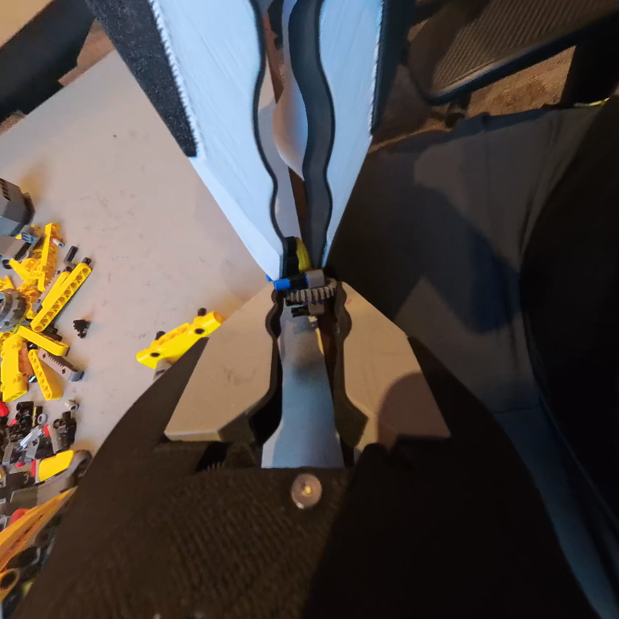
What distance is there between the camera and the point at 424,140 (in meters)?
0.254

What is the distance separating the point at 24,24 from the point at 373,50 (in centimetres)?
42.2

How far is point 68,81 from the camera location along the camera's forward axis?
1.151ft

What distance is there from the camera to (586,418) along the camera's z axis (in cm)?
14.9

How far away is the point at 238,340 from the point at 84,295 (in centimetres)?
21.9

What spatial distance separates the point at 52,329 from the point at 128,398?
113mm

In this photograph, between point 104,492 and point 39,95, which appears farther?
point 39,95

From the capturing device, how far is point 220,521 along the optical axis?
0.046 metres

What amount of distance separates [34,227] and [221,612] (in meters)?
0.383

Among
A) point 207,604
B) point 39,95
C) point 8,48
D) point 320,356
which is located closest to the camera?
point 207,604

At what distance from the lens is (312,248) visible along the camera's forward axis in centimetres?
12.2

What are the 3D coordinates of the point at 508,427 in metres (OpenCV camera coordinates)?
(0.138, 0.082, 0.180)

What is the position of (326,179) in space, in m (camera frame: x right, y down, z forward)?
(0.006, -0.050, 0.099)

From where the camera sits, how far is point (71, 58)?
329mm

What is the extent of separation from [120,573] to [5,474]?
0.933ft

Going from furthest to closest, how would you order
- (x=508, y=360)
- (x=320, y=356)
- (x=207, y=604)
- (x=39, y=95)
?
(x=39, y=95), (x=508, y=360), (x=320, y=356), (x=207, y=604)

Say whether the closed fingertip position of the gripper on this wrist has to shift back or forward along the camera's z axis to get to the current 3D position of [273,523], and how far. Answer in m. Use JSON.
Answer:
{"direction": "back", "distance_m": 0.107}

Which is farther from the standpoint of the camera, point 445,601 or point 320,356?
point 320,356

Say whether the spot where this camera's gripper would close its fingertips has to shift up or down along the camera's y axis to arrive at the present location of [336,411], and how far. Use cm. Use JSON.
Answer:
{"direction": "down", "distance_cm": 4.5}

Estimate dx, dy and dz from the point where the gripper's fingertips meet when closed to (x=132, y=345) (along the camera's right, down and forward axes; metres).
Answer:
(-0.133, 0.042, 0.043)

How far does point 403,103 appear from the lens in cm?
90.0

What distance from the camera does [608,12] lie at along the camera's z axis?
16.4 centimetres

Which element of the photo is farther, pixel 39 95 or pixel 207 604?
pixel 39 95

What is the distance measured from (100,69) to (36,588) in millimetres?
455

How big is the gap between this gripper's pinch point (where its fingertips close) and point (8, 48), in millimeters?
466

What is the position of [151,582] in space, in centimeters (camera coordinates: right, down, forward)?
(-2.4, 4.2, 4.0)

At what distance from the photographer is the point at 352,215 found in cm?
25.6
